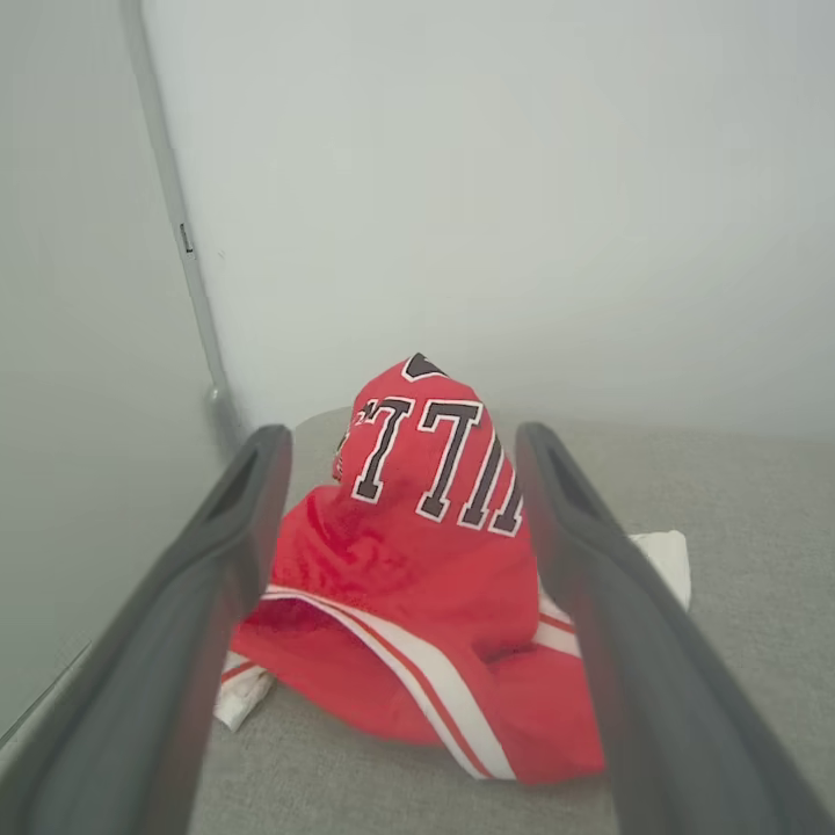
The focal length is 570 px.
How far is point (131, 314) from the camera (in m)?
0.642
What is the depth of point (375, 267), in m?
0.667
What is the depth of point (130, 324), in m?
0.640
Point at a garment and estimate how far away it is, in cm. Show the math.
Position in the image: (407, 627)
Endpoints: (408, 742), (481, 404)
Size in pixels = sqrt((481 - 408)^2 + (742 - 404)^2) = 346 px
Actual size ≈ 14.6 cm
Depth = focal length * actual size / size in pixels = 570 * 14.6 / 346 = 24.1 cm
